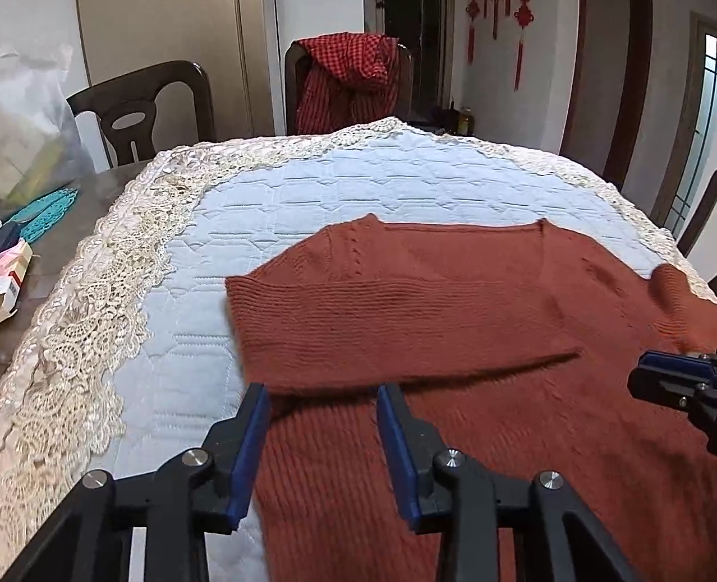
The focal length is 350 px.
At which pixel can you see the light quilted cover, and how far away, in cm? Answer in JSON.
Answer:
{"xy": [326, 197], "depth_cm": 36.0}

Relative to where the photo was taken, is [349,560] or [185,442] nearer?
[349,560]

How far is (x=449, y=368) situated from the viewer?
0.194 meters

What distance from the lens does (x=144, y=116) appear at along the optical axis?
59.5 cm

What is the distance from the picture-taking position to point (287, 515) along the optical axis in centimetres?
12.9

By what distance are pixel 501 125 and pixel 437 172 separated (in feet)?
8.587

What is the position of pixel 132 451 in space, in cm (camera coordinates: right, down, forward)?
(-12.4, 9.0, 14.7)

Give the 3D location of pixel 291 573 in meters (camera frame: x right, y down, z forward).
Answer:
(-0.025, 0.120, 0.108)

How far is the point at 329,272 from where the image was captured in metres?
0.250

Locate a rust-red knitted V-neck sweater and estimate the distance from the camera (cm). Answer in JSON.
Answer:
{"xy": [466, 365], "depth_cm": 19.7}

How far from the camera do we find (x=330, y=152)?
0.456 meters

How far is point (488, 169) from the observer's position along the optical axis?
44.7 cm

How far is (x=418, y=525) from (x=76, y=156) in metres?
0.794

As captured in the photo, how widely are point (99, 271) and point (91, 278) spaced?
12 millimetres

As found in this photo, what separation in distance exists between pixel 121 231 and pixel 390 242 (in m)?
0.302

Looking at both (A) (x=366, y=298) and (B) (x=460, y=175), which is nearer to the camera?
(A) (x=366, y=298)

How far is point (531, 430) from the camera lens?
0.164 m

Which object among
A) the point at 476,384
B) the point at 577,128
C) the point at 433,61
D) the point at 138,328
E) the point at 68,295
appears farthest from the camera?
the point at 433,61

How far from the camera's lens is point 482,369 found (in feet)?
0.640
